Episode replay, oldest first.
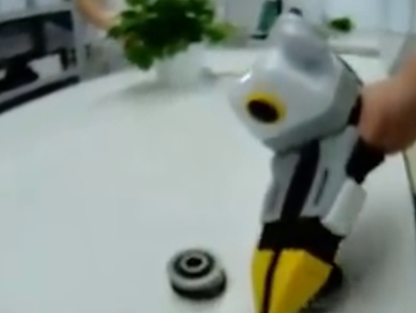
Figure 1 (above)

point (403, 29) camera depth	390.4 cm
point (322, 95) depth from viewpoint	19.0 cm
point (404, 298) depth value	19.1 cm
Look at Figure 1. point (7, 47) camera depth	225.9 cm
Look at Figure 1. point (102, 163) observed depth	46.8 cm
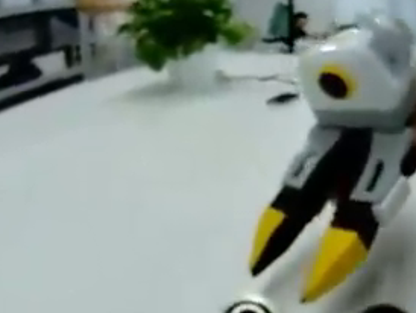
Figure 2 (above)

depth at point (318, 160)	23.3 cm
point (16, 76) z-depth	203.9 cm
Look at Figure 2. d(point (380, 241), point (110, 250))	24.4 cm
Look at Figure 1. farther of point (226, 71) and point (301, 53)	point (226, 71)
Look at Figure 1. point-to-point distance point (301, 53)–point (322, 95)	3.1 cm
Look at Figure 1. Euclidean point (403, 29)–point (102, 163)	495.5 cm
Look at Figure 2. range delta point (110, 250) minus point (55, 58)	-207.2 cm
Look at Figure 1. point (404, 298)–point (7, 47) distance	298.5 cm
